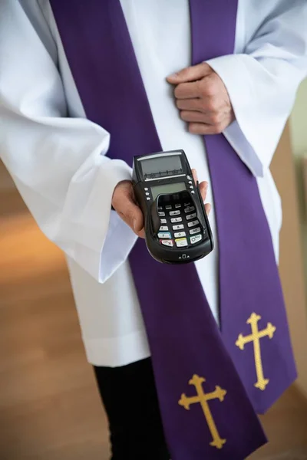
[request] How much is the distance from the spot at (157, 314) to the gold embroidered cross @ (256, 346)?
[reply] 0.8 ft
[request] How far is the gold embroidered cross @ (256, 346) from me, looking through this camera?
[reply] 6.9 ft
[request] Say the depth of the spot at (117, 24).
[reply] 6.2 ft
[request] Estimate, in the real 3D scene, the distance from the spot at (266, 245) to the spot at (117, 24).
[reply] 2.0 ft
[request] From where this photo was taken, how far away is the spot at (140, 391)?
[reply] 7.0 ft
